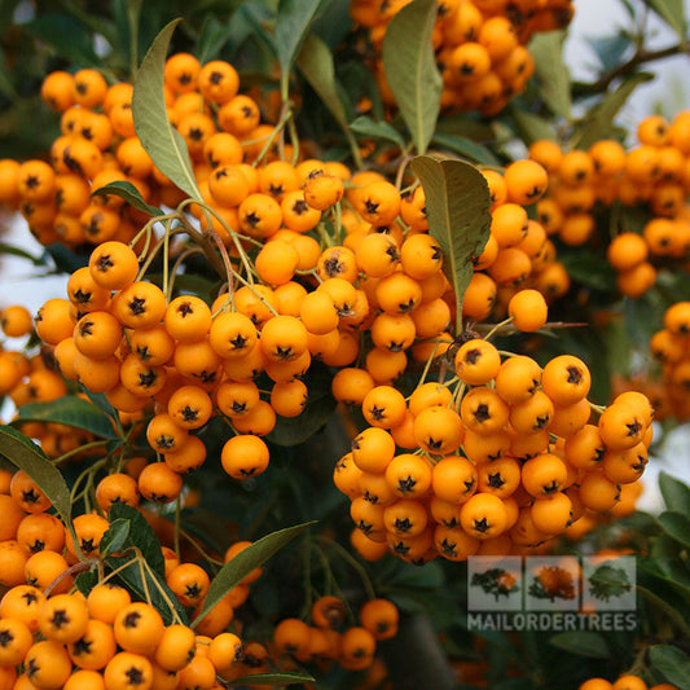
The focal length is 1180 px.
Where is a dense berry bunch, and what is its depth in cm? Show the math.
Location: (489, 457)
Edges: (342, 491), (650, 421)
Apparent span = √((650 − 342)² + (491 − 421)²) = 316 px
Physical span ≈ 5.3 cm
Distance from the camera = focal length × physical span / apparent span = 1180 × 5.3 / 316 = 19.8 cm
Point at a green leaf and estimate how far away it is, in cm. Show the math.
Location: (158, 118)
Edges: (155, 36), (183, 190)
Apparent span = √((183 − 155)² + (190 − 36)²) = 157 px
Physical span ≈ 2.9 cm
Distance from the camera = focal length × physical span / apparent span = 1180 × 2.9 / 157 = 21.8 cm
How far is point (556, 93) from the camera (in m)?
0.299
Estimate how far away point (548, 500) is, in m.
0.199
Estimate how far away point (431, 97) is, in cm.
25.0
